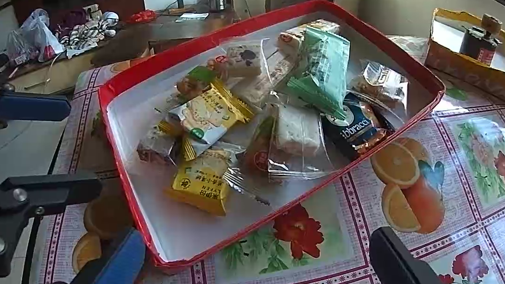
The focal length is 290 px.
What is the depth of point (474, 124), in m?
0.250
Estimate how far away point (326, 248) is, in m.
0.194
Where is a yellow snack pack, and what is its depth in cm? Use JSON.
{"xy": [198, 183], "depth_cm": 20.3}
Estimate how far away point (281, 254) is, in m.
0.193
